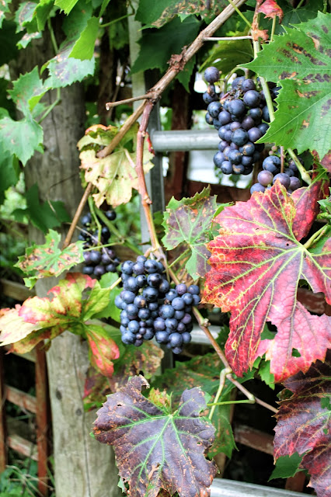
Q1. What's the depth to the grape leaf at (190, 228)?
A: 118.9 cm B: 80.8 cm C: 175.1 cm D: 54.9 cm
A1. B

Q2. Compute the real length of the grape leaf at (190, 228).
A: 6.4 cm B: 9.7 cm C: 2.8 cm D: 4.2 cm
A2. B

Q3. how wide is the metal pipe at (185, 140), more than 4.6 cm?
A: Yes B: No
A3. B

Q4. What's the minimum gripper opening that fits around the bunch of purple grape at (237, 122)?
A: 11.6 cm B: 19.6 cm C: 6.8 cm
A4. C

